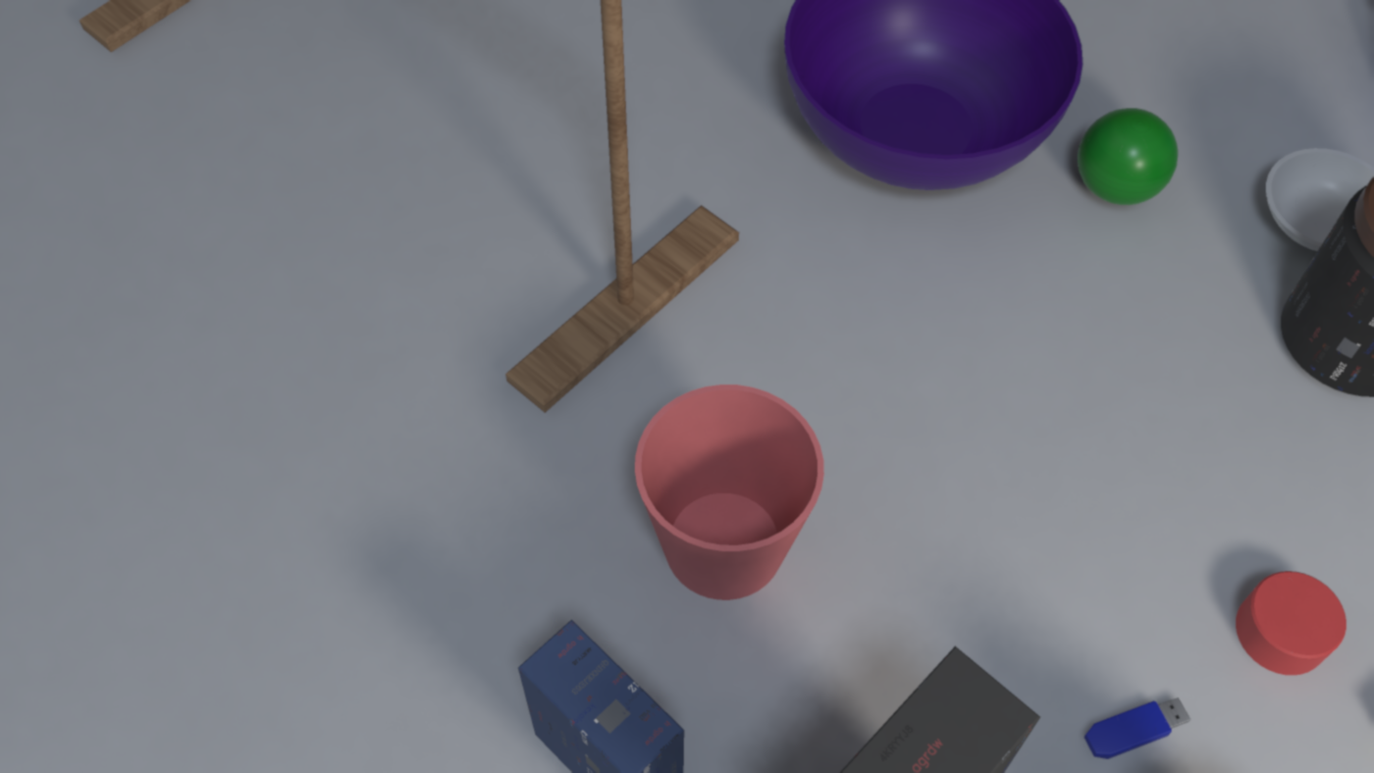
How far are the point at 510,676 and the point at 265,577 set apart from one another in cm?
13.9

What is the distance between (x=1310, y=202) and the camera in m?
0.873

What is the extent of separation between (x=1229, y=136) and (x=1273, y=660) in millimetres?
350

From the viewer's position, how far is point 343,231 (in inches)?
33.91

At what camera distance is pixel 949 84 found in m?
0.918

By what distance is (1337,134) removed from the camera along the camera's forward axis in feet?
2.973

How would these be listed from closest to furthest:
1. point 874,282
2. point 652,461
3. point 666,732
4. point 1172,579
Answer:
point 666,732
point 652,461
point 1172,579
point 874,282

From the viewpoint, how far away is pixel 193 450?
30.87 inches

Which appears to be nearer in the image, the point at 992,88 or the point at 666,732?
the point at 666,732

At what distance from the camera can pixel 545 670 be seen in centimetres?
62.4

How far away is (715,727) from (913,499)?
0.534 ft

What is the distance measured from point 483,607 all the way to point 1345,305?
0.471 m

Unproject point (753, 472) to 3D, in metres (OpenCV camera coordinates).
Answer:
(0.034, 0.044, 0.749)

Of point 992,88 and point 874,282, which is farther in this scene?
point 992,88

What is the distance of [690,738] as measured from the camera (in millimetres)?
704

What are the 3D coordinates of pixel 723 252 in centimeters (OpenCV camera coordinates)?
(2.1, -7.8, 85.1)

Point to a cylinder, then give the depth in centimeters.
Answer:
(1291,623), 70.9 centimeters

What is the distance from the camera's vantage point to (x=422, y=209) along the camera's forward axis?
87.1cm

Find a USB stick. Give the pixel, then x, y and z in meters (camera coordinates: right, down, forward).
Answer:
[1135,728], at (0.215, 0.164, 0.700)
